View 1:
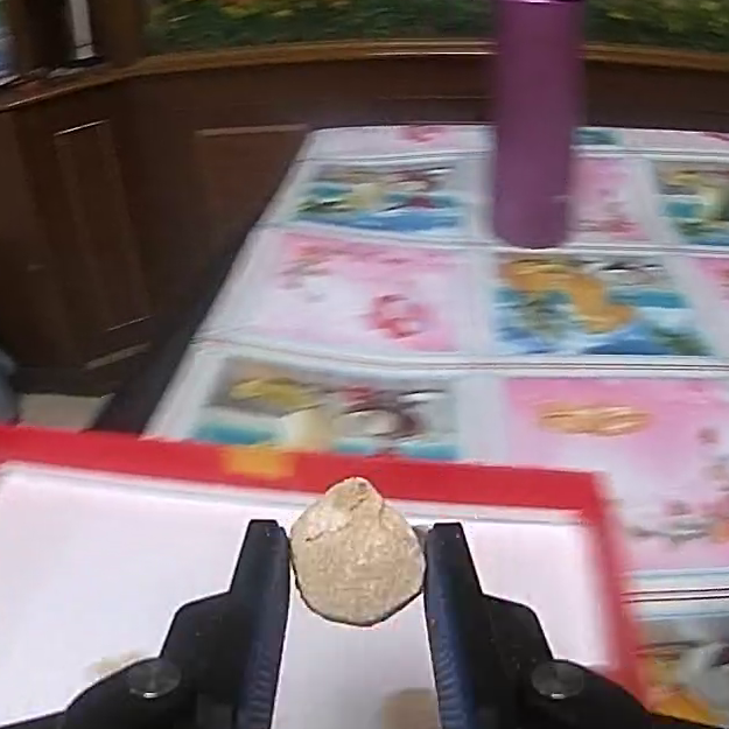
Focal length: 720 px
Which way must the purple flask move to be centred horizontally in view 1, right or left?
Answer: Left.
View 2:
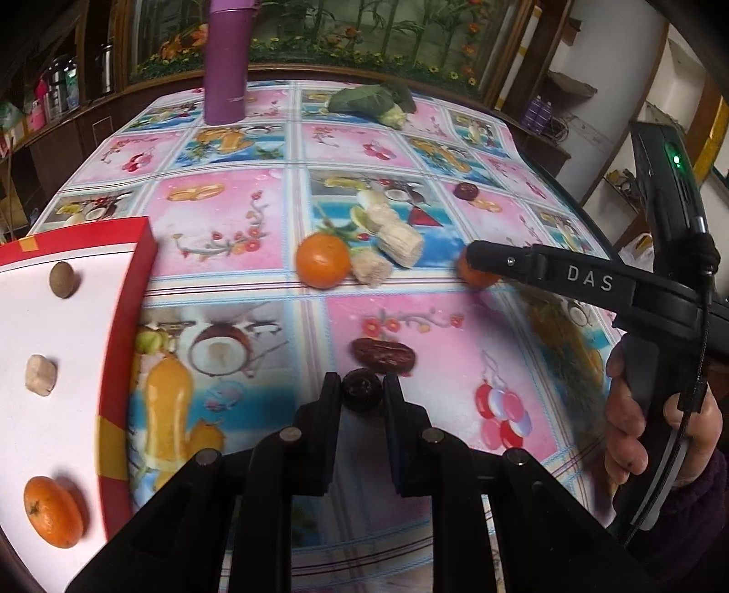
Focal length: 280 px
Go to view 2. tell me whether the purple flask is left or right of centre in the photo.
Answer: Left.
